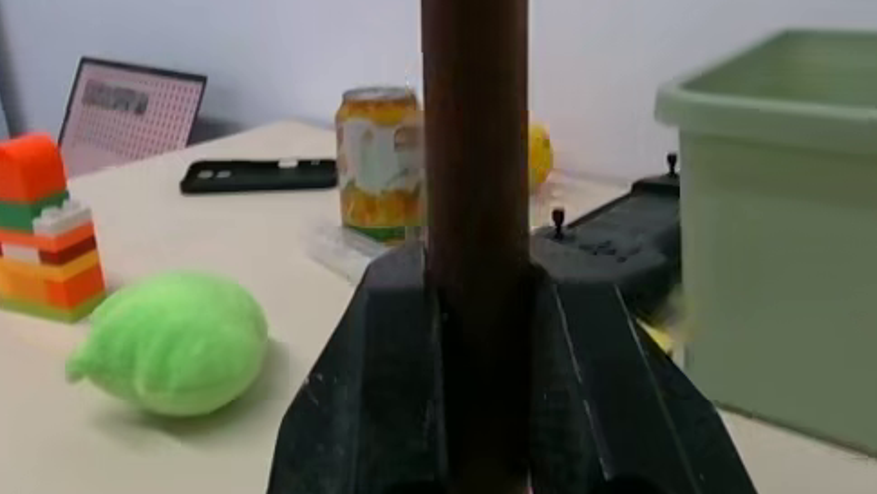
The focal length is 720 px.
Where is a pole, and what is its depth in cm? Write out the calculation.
Pixel: (471, 127)
Opposite edges: (428, 197), (526, 196)
Apparent size = sqrt((526 - 428)^2 + (197 - 196)^2) = 98 px
Physical size ≈ 1.1 cm
Distance from the camera = focal length * physical size / apparent size = 720 * 1.1 / 98 = 8.1 cm
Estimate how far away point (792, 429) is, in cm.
32.4
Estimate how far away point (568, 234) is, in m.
0.455
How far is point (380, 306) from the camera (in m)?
0.073
